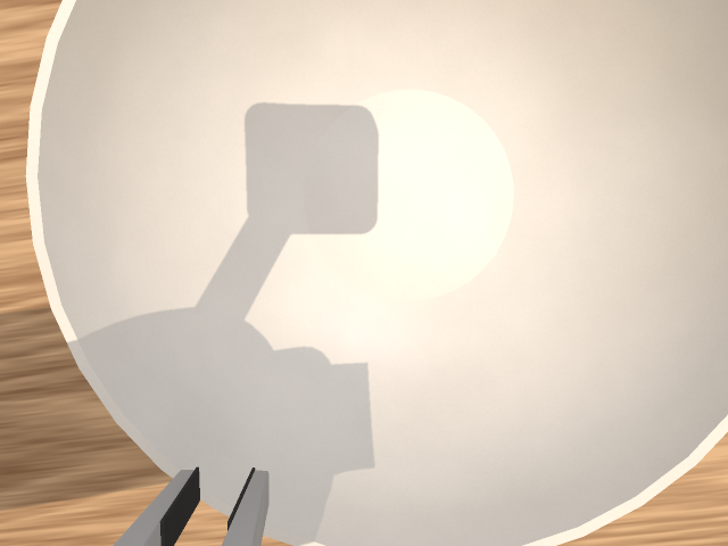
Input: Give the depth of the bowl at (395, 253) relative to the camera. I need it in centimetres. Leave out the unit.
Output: 21.8
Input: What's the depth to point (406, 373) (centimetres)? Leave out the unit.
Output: 21.1
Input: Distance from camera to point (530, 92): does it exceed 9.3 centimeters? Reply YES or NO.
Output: YES
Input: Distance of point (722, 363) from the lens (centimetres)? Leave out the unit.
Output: 15.3
